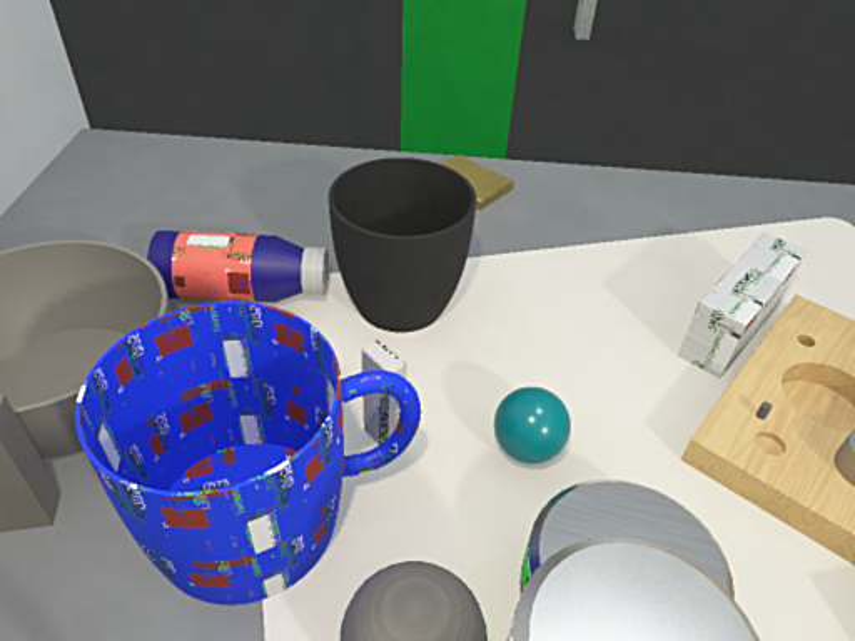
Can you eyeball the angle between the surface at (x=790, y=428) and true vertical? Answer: 90 degrees
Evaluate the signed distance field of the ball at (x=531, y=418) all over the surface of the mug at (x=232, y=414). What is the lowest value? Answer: 4.7 cm
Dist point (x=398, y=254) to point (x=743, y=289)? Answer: 20.4 cm
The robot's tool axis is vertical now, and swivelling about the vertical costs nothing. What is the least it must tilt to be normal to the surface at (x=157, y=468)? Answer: 83 degrees
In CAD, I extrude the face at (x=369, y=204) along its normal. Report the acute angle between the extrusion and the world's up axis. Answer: 86 degrees
